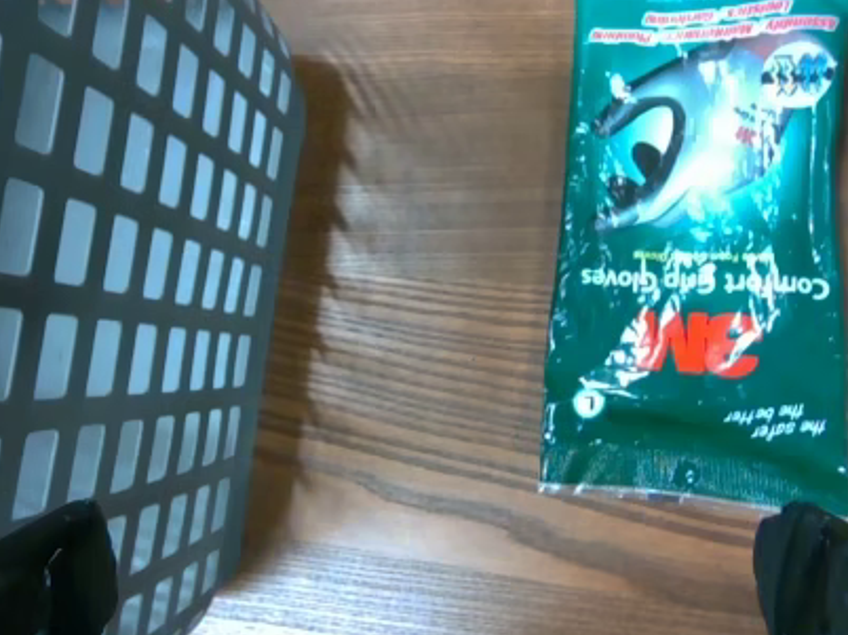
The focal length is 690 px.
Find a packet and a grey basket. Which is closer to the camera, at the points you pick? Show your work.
Packet: at (699, 328), depth ≈ 33.1 cm
Grey basket: at (43, 140), depth ≈ 19.7 cm
Comparison: 19.7 < 33.1
Closer: grey basket
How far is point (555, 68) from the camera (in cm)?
38.2
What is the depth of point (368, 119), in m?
0.41
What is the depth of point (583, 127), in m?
0.36
